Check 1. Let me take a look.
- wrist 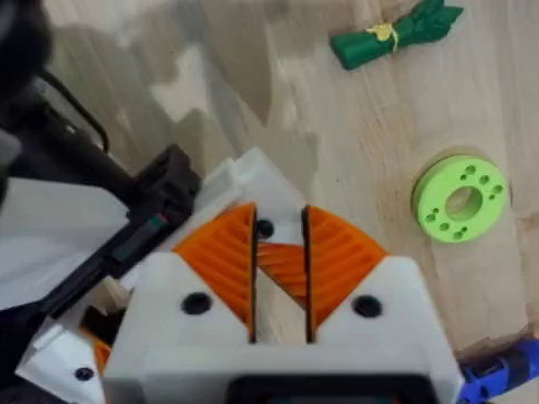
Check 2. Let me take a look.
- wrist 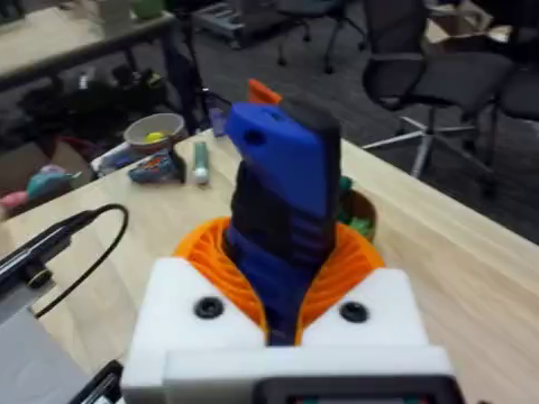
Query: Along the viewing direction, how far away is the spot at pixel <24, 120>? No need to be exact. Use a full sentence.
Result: The spot at pixel <24, 120> appears at a camera distance of 2379 millimetres.
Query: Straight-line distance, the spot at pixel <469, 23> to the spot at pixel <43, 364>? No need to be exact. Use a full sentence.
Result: Measured in 3D, the distance from the spot at pixel <469, 23> to the spot at pixel <43, 364> is 3258 millimetres.
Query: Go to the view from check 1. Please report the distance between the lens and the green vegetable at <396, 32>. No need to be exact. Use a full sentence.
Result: The distance between the lens and the green vegetable at <396, 32> is 325 millimetres.
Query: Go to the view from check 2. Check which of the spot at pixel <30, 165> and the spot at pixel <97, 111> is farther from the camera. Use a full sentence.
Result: Given the spot at pixel <30, 165> and the spot at pixel <97, 111>, the farther one from the lens is the spot at pixel <97, 111>.
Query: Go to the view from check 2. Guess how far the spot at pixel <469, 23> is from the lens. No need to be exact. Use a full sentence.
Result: The spot at pixel <469, 23> appears at a camera distance of 2829 millimetres.
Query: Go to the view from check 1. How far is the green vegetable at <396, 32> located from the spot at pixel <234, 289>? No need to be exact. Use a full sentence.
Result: The distance from the green vegetable at <396, 32> to the spot at pixel <234, 289> is 266 millimetres.
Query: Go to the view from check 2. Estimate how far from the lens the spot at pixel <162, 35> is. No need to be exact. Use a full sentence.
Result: The camera sees the spot at pixel <162, 35> at a depth of 2078 millimetres.
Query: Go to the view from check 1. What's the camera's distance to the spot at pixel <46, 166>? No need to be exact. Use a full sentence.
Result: The camera is separated from the spot at pixel <46, 166> by 175 millimetres.
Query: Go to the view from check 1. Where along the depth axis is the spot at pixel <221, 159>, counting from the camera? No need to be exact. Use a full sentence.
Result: The distance from the camera to the spot at pixel <221, 159> is 374 millimetres.
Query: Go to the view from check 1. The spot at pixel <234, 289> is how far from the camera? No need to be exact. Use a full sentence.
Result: Relative to the camera, the spot at pixel <234, 289> sits at a depth of 152 millimetres.
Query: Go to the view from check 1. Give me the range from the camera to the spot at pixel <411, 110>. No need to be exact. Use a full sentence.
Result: From the lens, the spot at pixel <411, 110> is about 374 millimetres away.
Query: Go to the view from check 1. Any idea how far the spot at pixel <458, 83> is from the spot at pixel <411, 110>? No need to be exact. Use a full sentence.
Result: Between the spot at pixel <458, 83> and the spot at pixel <411, 110>, the distance is 47 millimetres.
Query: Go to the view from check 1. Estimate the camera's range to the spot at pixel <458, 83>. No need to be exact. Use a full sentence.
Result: The camera sees the spot at pixel <458, 83> at a depth of 368 millimetres.
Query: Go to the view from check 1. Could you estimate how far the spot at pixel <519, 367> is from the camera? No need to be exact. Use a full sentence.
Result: The spot at pixel <519, 367> has a depth from the camera of 473 millimetres.
